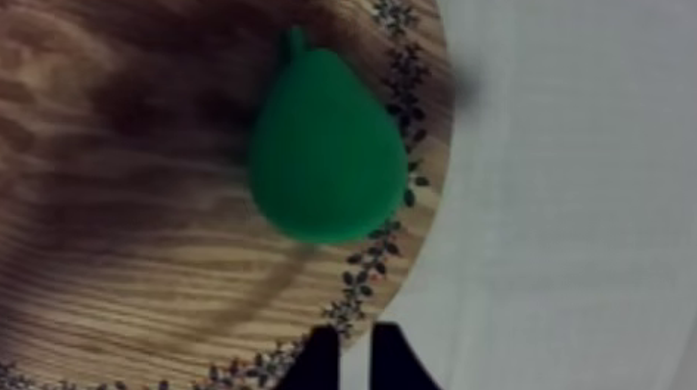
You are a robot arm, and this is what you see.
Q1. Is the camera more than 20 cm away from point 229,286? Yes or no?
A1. Yes.

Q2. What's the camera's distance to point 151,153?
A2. I'd say 24.3 cm.

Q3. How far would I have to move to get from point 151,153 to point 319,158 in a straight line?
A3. Around 8.3 cm, point to point.

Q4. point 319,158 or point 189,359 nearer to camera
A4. It's point 319,158.

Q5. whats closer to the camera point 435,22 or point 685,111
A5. Looks like point 435,22.

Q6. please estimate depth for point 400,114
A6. The camera is 26.0 cm from point 400,114.

